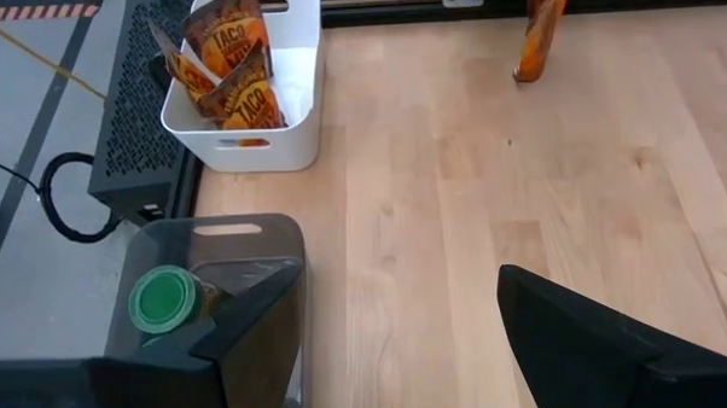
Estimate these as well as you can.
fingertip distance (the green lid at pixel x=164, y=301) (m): 0.20
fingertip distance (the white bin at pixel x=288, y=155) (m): 0.30
